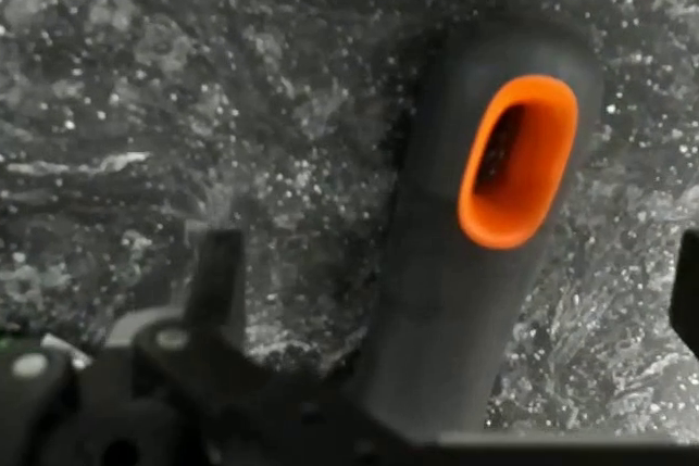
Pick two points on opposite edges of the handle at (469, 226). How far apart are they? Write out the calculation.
True size ≈ 3.2 cm
Opposite edges: (394, 198), (542, 254)
Apparent size = sqrt((542 - 394)^2 + (254 - 198)^2) = 158 px
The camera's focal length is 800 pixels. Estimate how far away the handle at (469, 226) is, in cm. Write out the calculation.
Depth = focal length * true size / apparent size = 800 * 3.2 / 158 = 16.2 cm
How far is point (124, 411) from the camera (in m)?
0.11
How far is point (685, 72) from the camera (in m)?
0.18
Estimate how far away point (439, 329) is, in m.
0.17
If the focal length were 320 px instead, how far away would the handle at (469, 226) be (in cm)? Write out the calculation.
Depth = focal length * true size / apparent size = 320 * 3.2 / 158 = 6.5 cm
